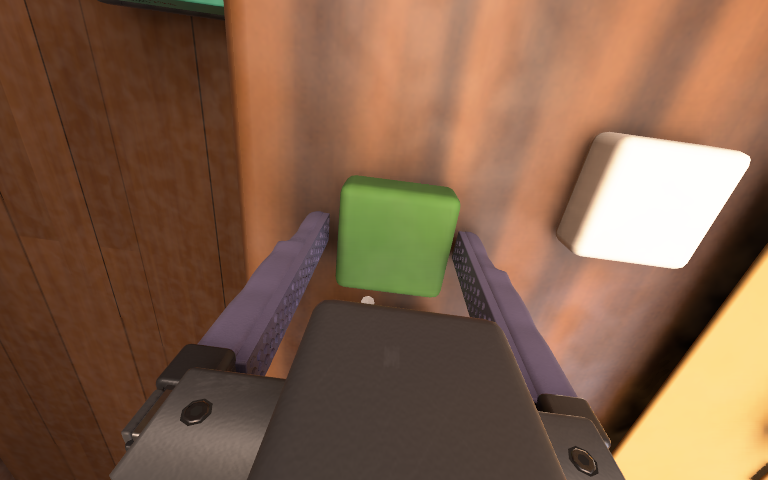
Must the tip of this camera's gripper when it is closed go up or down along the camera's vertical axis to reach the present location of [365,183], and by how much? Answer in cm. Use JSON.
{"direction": "up", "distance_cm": 2.3}

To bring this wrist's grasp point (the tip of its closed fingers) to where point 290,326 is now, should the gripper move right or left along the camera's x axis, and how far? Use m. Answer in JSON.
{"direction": "left", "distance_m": 0.065}

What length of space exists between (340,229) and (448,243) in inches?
2.00

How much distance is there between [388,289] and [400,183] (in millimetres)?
53

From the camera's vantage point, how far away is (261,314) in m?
0.090

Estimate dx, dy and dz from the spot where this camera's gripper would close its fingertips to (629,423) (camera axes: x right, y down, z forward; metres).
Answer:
(0.174, 0.136, 0.056)

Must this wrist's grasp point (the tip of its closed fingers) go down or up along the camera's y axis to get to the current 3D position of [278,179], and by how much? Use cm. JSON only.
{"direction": "up", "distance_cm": 2.9}

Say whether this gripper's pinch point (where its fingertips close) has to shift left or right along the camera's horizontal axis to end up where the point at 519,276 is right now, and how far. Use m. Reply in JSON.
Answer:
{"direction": "right", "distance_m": 0.073}

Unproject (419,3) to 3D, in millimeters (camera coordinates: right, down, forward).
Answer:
(14, -95, 124)

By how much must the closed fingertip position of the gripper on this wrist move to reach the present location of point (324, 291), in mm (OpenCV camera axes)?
(-41, 34, 18)

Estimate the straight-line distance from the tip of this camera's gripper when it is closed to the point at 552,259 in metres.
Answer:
0.090

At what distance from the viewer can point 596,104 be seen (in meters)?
0.137

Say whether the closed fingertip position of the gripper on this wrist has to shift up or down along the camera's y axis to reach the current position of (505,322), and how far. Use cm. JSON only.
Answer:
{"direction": "down", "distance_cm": 2.9}

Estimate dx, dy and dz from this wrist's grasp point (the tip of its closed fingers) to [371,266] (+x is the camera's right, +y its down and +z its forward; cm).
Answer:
(-1.1, 1.5, -1.9)

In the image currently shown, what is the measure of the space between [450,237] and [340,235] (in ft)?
0.168

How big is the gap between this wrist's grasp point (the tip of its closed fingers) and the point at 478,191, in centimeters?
5.0

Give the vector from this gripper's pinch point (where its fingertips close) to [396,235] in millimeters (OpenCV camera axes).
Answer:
(1, 0, -26)

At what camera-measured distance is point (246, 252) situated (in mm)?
182

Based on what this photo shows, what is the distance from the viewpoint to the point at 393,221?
0.139m

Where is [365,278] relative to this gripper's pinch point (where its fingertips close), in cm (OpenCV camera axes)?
(-1.4, 2.1, -1.6)
